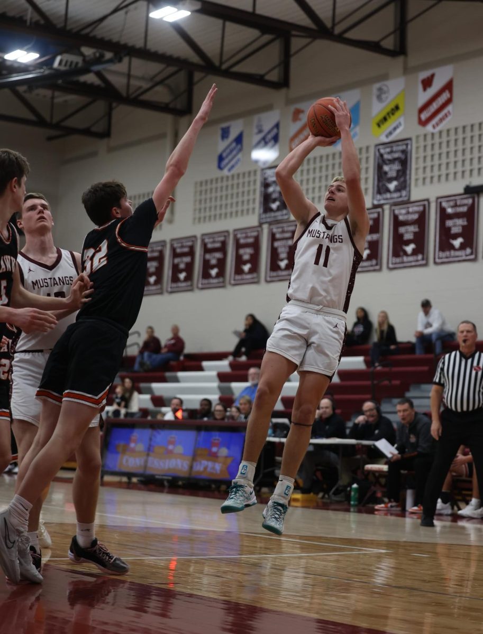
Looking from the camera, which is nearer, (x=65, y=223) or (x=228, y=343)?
(x=228, y=343)

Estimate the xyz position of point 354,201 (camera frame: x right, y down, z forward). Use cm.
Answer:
(67, -69, 518)

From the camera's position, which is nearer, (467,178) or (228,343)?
(467,178)

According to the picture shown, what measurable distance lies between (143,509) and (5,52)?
1329cm

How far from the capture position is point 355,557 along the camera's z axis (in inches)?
223

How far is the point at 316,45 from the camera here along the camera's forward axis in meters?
20.1

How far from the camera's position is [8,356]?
509cm

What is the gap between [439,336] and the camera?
15.9m

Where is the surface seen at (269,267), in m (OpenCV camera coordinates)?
(0.65, -1.16, 20.22)

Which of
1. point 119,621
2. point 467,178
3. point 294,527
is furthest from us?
point 467,178

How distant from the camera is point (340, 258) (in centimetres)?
519

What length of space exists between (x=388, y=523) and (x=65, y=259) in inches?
196

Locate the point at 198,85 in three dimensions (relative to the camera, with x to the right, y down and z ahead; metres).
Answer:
(-1.14, -6.08, 22.88)

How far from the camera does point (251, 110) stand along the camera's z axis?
21.4 m

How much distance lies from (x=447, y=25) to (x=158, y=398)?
9965 millimetres

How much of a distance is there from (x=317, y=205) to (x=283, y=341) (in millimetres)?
14364

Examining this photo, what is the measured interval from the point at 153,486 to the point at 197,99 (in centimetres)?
1246

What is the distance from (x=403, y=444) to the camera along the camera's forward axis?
11.5m

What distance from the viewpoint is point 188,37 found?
1950cm

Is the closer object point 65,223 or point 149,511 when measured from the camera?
point 149,511

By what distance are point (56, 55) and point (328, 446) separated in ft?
35.6

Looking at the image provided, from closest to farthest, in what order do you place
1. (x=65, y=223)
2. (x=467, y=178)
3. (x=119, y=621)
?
1. (x=119, y=621)
2. (x=467, y=178)
3. (x=65, y=223)

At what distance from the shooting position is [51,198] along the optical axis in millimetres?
26312
